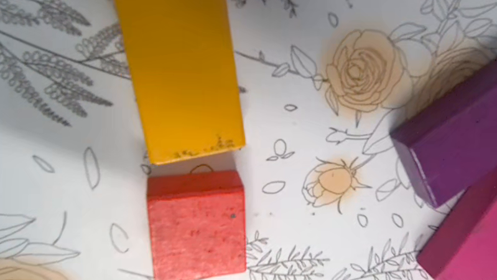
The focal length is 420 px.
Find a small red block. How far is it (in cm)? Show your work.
Location: (196, 224)
Opposite edges: (149, 231), (245, 222)
Size in the image = √((245 − 149)² + (231 − 222)²) = 96 px
True size ≈ 3.0 cm
Distance from the camera = focal length × true size ÷ size in the image = 420 × 3.0 ÷ 96 = 13.1 cm
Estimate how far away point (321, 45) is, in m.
0.14
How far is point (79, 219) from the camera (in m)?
0.14
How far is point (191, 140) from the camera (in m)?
0.12
